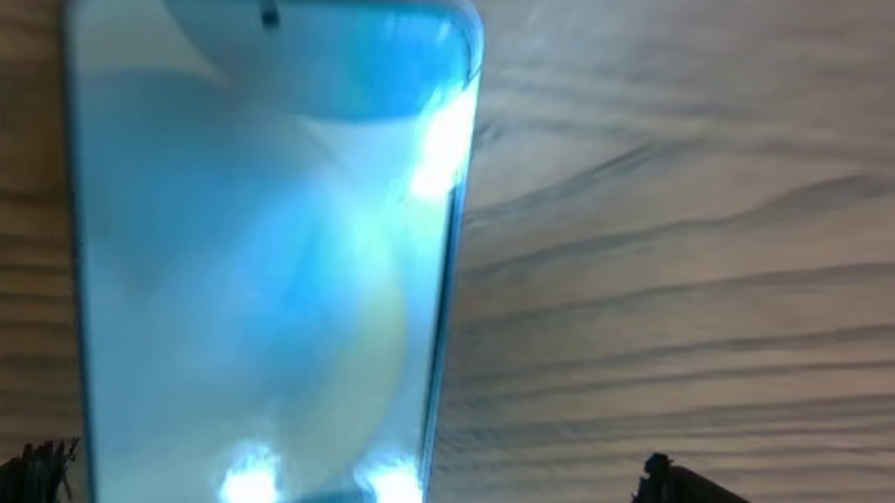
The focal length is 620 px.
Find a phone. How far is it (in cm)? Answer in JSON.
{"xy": [272, 102], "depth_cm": 11.2}
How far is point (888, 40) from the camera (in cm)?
12.0
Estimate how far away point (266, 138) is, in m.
0.11
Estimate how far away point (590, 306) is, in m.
0.14
